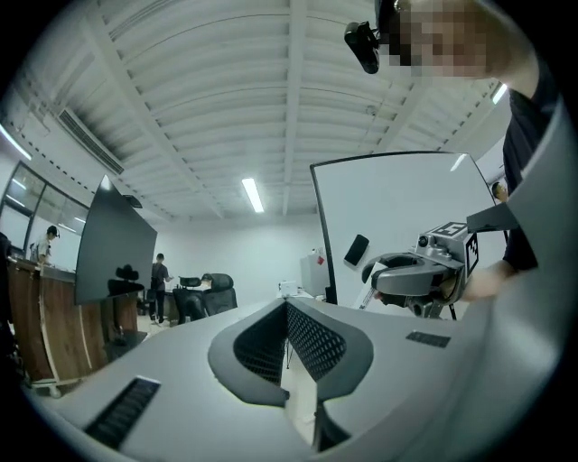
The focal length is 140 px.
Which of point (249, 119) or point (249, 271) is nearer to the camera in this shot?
point (249, 119)

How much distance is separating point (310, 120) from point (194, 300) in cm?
282.2

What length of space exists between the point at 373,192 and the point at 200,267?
4.077m

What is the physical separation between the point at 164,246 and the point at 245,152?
3.802 meters

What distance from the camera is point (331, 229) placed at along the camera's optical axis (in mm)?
539

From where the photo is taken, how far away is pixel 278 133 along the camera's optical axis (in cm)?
166.7

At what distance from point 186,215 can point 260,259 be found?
106.70 inches

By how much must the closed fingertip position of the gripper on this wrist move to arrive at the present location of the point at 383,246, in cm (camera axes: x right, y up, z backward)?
(37.0, -2.0, -35.5)

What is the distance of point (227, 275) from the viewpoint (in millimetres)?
1347

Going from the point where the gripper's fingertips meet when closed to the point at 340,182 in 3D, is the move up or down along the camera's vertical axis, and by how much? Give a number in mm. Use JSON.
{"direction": "up", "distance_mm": 264}

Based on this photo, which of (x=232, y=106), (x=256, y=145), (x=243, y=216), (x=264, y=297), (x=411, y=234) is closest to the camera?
(x=411, y=234)

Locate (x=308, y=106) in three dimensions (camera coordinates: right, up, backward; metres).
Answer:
(0.266, 1.478, -1.312)

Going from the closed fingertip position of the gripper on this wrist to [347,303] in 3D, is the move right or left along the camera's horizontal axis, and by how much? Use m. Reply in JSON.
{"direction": "right", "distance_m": 0.216}

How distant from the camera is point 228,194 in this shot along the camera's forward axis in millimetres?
2989

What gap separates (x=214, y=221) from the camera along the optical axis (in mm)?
3739

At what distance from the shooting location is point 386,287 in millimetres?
134

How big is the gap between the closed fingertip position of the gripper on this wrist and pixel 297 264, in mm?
3497

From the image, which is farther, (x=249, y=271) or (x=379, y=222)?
(x=249, y=271)

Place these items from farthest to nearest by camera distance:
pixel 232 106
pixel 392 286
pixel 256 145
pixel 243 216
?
pixel 243 216 → pixel 256 145 → pixel 232 106 → pixel 392 286

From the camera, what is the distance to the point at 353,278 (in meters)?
0.463

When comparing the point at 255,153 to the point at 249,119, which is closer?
the point at 249,119

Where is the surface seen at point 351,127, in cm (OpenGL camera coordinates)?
(94.2, 145.2, -159.6)

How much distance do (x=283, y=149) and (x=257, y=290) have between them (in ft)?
10.346

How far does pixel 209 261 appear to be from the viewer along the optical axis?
336.9 cm

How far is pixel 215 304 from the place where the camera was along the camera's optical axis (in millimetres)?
1027

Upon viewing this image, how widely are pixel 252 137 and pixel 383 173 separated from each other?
70.76 inches

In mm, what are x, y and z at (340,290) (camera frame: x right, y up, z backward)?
(203, -232, -463)
